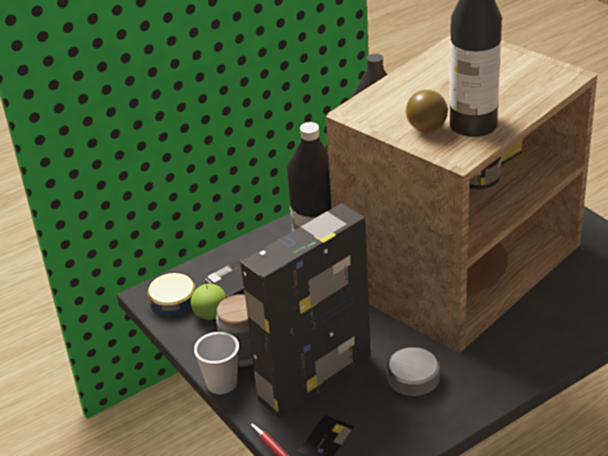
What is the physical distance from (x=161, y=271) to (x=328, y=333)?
0.88 metres

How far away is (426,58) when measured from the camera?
2.01 metres

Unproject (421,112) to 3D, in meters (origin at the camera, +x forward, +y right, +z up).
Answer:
(1.781, 0.180, 0.177)

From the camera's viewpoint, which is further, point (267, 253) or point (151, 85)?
point (151, 85)

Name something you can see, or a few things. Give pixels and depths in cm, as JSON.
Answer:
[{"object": "card", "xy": [326, 437], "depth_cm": 181.5}, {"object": "can", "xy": [171, 294], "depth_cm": 205.8}]

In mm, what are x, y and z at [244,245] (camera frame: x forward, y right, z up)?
(2213, -113, -33)

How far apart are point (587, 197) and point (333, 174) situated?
5.057 feet

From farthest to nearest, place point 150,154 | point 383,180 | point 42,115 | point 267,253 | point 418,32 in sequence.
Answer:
point 418,32 → point 150,154 → point 42,115 → point 383,180 → point 267,253

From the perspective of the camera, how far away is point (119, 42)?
7.495ft

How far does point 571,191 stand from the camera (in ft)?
6.82

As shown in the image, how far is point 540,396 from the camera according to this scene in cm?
186.3

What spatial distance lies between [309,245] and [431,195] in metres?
0.21

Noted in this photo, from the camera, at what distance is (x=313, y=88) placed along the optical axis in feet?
8.68

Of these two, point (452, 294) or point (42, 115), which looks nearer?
point (452, 294)

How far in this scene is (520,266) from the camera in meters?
2.09

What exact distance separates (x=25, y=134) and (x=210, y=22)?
1.455ft

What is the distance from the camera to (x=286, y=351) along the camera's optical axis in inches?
70.44

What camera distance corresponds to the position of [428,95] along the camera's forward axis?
1785 mm
